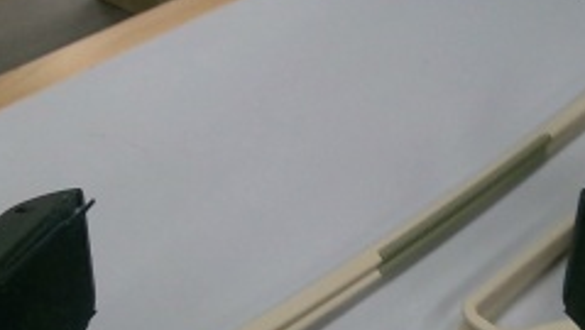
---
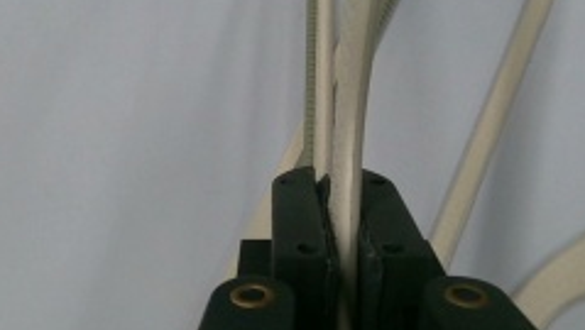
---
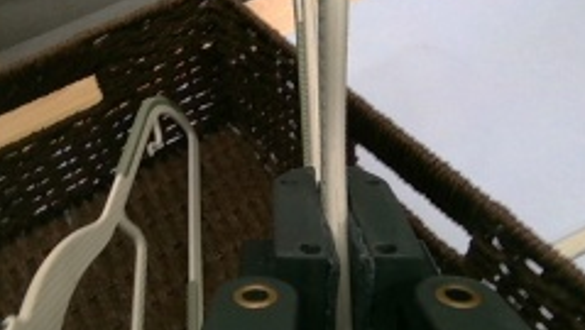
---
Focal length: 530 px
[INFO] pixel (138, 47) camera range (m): 0.33
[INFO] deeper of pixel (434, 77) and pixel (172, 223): pixel (434, 77)
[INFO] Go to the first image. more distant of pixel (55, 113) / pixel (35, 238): pixel (55, 113)
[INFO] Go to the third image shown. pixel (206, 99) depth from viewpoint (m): 0.39
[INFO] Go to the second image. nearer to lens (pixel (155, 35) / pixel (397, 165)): pixel (397, 165)
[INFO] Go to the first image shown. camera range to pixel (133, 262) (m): 0.29
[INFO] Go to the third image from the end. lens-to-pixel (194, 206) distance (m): 0.33
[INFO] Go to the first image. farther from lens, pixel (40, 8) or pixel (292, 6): pixel (40, 8)
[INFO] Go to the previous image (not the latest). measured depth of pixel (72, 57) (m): 0.24
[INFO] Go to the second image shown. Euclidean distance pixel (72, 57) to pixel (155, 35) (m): 0.04
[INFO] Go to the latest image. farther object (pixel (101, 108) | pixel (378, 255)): pixel (101, 108)
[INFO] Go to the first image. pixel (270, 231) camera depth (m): 0.31
